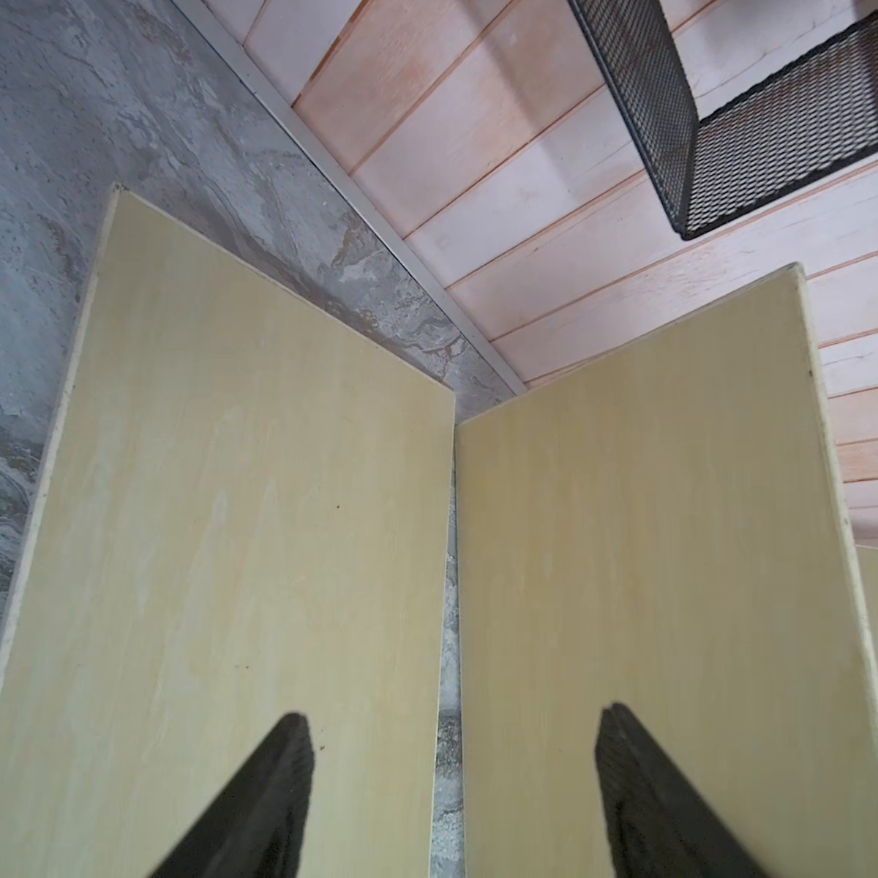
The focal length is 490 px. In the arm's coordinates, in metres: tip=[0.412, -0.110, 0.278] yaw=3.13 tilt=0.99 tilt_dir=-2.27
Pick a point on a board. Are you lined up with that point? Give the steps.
Board: pixel (227, 590)
Going straight down, the gripper lands at: (164, 639)
Gap right in the image: about 0.027 m
Gap up in the image: about 0.021 m
Image right, in the arm's axes = (cos(yaw), sin(yaw)) = (cos(3.13), sin(3.13)) = (-1.000, 0.012)
Image up, in the arm's axes = (-sin(yaw), cos(yaw)) = (-0.012, -1.000)
Move = gap right * image right + gap up * image up = 0.027 * (-1.000, 0.012) + 0.021 * (-0.012, -1.000) = (-0.027, -0.021) m
Target = tip + move = (0.412, -0.110) + (-0.027, -0.021) = (0.385, -0.131) m
Distance to move = sqrt((-0.027)^2 + (-0.021)^2) = 0.034 m
Lined up (within 0.02 m)? 0.034 >= 0.02, so no
